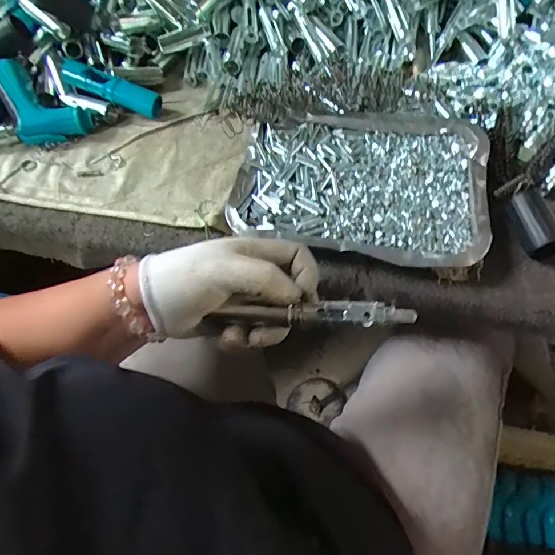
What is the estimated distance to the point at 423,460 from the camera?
0.402 m

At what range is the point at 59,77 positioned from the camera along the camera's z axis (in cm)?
51.4

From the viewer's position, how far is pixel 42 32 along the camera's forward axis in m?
0.536

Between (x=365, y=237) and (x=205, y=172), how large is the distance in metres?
0.199

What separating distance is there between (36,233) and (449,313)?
17.42 inches

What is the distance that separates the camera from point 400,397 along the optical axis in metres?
0.442

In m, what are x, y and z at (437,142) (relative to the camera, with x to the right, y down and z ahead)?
(0.176, -0.149, 0.455)

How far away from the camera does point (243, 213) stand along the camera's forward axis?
41.5 cm

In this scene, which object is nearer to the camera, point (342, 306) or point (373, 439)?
point (342, 306)

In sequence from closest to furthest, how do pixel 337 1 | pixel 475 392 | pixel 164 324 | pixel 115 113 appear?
pixel 164 324 < pixel 475 392 < pixel 115 113 < pixel 337 1

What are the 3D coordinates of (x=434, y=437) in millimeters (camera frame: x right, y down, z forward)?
(156, 160, 411)

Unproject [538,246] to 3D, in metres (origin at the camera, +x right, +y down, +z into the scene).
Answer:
(0.240, -0.029, 0.380)

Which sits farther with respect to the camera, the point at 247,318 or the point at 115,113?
the point at 115,113

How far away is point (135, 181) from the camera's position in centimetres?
47.2

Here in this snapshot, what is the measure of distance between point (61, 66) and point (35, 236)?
22.1cm

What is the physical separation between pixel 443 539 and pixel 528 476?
46.1 centimetres

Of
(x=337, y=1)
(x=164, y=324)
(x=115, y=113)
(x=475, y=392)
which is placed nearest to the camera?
(x=164, y=324)

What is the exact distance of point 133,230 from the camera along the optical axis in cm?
43.8

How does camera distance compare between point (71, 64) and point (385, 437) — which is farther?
point (71, 64)

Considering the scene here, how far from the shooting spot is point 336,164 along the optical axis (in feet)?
1.475

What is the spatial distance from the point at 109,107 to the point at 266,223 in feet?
0.867

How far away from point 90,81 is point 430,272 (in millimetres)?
449

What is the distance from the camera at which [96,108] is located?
507 millimetres
